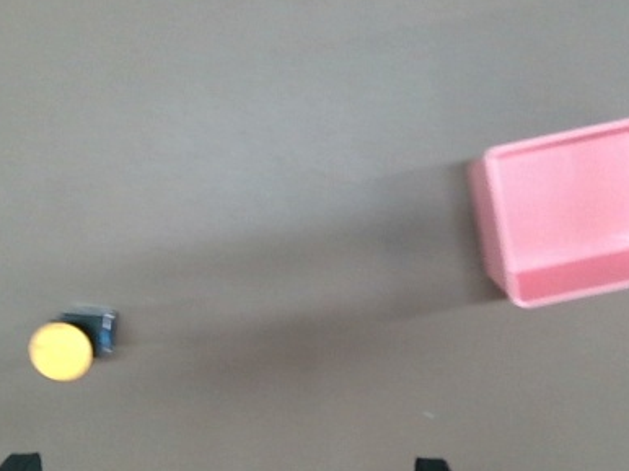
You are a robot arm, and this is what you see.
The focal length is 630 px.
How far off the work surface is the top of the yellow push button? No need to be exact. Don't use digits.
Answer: Three inches
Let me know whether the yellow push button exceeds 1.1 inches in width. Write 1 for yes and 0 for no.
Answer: 1
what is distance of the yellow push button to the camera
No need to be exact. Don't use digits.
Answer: Sixteen inches
